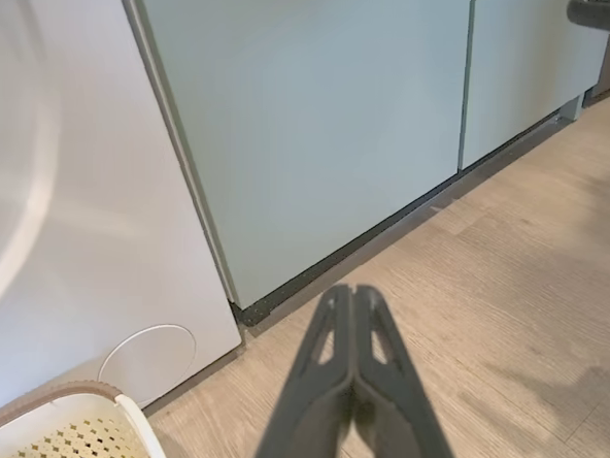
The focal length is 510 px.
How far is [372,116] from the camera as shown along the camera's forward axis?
0.600 m

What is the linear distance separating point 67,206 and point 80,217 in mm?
16

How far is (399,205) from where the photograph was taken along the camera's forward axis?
732mm

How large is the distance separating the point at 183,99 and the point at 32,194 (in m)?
0.141

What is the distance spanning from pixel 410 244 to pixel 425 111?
0.787 ft

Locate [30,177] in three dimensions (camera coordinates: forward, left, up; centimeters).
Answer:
(41.2, 21.3, 3.9)

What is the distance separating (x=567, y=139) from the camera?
0.988 meters

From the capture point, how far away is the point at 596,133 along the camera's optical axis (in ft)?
3.251

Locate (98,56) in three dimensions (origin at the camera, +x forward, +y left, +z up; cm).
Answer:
(38.4, 15.1, 12.6)

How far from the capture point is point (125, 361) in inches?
21.85

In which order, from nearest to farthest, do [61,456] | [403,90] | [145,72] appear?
[145,72]
[61,456]
[403,90]

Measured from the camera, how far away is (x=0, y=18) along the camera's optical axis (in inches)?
13.79

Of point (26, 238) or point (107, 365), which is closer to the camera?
point (26, 238)

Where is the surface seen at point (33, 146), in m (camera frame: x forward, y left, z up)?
(0.402, 0.206, 0.062)

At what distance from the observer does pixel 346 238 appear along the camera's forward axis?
0.692m

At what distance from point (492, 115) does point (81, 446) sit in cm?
69.3

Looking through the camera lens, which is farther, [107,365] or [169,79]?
[107,365]

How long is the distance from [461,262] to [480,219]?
117mm

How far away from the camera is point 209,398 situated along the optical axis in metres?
0.634

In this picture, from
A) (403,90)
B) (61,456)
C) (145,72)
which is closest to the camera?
(145,72)

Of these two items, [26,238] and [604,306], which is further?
[604,306]

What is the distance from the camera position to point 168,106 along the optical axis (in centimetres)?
43.8

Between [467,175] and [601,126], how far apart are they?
346mm
